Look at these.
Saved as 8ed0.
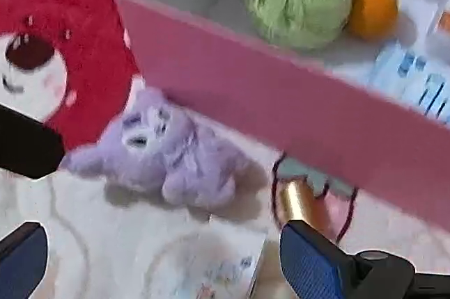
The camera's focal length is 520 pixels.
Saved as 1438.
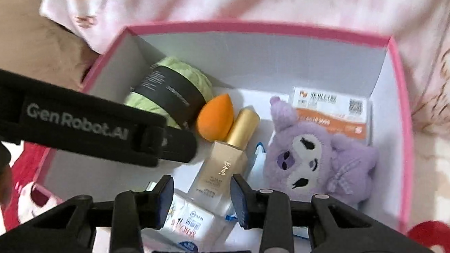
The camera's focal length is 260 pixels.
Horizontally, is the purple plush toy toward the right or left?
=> right
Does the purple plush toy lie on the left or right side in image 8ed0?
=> left
